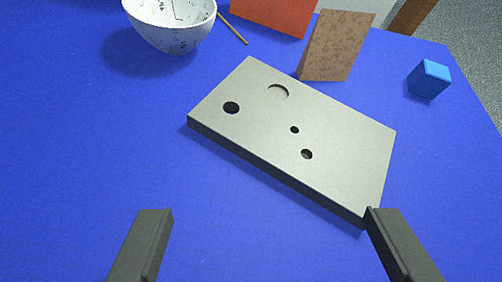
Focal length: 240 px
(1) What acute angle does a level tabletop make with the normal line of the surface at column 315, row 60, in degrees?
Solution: 12°
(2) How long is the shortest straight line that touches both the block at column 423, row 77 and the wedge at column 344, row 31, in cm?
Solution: 8 centimetres
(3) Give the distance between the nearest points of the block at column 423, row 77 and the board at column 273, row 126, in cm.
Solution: 10 centimetres
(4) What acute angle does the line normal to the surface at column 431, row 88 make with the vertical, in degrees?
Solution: 90°
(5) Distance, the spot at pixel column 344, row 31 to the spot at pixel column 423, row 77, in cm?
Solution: 12 centimetres
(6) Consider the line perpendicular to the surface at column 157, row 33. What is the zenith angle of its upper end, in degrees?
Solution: 79°
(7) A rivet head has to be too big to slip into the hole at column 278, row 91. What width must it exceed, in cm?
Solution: 2 centimetres
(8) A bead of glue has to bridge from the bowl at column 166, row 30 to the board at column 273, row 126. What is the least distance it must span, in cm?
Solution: 5 centimetres
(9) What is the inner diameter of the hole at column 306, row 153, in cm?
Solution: 1 centimetre
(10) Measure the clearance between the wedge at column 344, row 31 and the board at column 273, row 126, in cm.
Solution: 2 centimetres
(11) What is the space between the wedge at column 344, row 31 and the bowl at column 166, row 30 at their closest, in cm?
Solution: 10 centimetres
